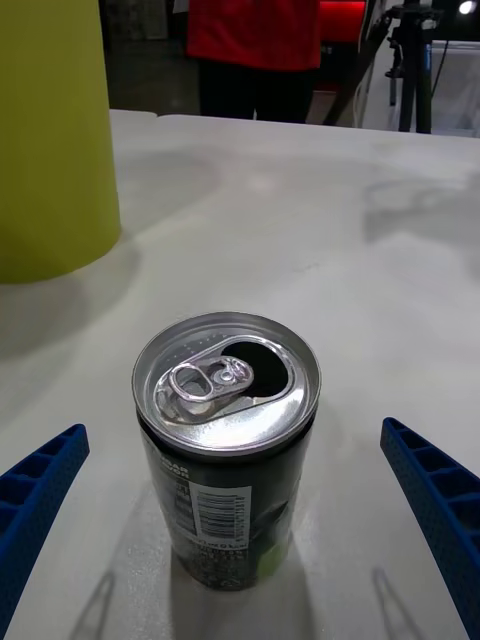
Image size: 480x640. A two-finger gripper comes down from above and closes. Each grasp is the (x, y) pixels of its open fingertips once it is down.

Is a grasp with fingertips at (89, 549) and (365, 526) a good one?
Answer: No

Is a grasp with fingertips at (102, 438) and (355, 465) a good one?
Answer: Yes

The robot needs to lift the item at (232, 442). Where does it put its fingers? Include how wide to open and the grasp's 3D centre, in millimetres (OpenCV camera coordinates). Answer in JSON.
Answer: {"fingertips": [[114, 436], [340, 430]], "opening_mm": 74, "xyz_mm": [-3, 37, 129]}

